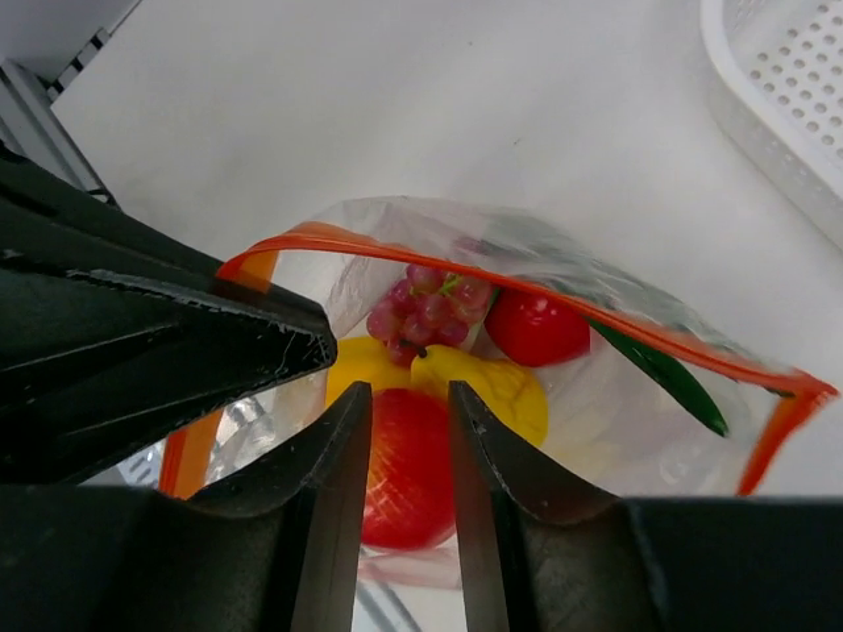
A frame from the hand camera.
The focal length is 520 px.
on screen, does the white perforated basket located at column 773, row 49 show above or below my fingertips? Above
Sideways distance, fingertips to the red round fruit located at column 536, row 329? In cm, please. 6.7 right
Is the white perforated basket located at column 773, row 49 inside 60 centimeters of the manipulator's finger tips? Yes
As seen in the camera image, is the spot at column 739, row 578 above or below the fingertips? Below
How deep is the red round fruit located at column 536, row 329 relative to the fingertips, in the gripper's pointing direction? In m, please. 0.097
